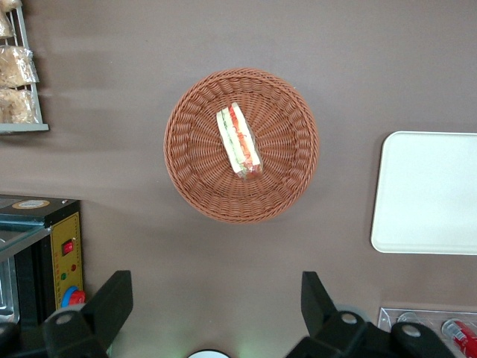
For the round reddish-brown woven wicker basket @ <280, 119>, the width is 29.1 centimetres.
